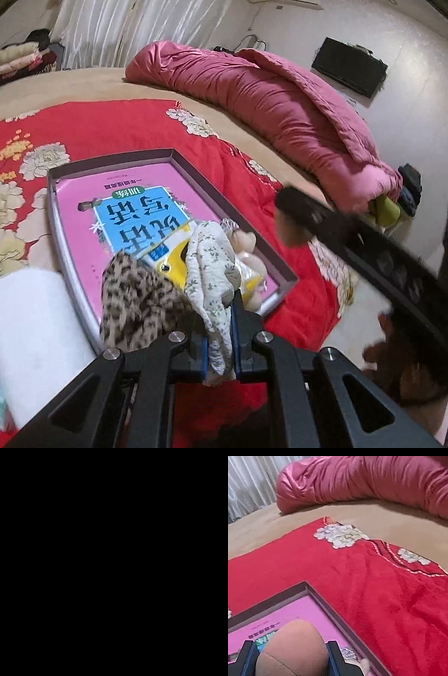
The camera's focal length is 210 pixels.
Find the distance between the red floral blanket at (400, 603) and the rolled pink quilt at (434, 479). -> 36.4 cm.
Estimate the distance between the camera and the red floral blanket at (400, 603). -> 30.9 cm.
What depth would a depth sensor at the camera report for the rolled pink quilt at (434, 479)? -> 47.9 cm.
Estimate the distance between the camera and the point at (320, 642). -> 10.4 cm.
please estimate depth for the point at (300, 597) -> 39.3 cm.
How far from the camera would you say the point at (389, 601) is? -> 31.3 cm.
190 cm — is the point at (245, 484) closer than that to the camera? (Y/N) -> N.
